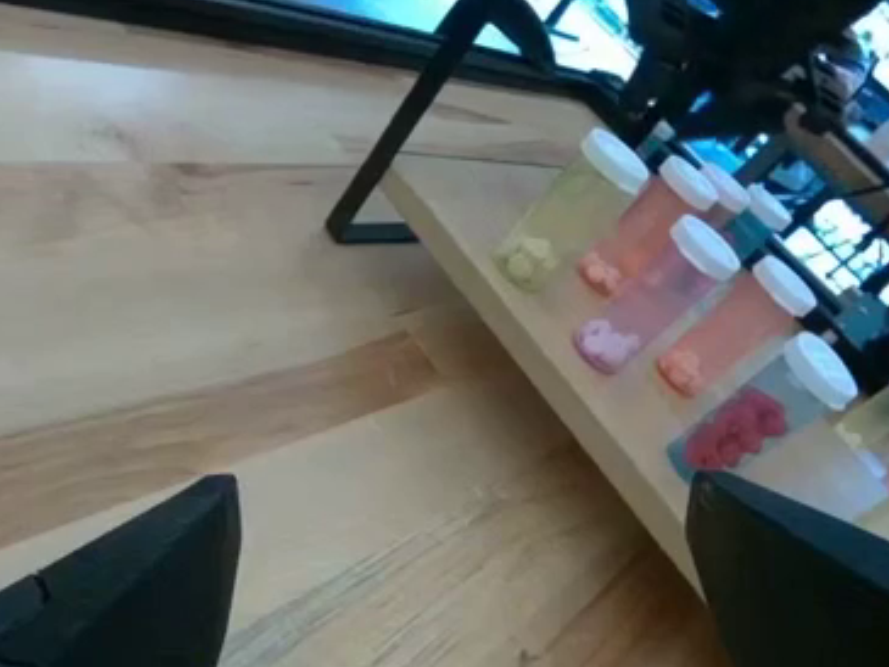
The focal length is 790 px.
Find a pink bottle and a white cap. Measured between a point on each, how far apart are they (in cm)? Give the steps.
Pink bottle: pixel (690, 266), depth ≈ 27.0 cm
White cap: pixel (814, 363), depth ≈ 25.2 cm
Offset in the image plane ≈ 4.7 cm
Depth offset = 27.0 − 25.2 = 1.8 cm
Total distance = √(offset in the image plane² + depth offset²) = √(4.7² + 1.8²) = 5.0 cm
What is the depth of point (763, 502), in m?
0.093
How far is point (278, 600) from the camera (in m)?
0.212
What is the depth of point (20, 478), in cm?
19.4
